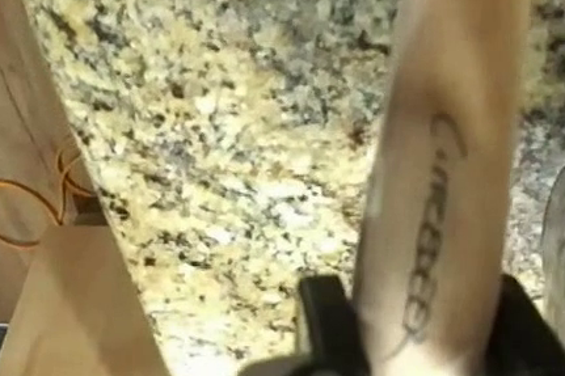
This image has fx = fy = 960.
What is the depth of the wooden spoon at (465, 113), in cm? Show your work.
Physical size ≈ 2.0 cm
Endpoints: (386, 104), (517, 120)
Apparent size = sqrt((517 - 386)^2 + (120 - 104)^2) = 132 px
Distance = focal length * physical size / apparent size = 960 * 2.0 / 132 = 14.5 cm
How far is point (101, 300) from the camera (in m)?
1.622
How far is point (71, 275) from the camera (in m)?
1.679
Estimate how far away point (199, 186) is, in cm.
42.7
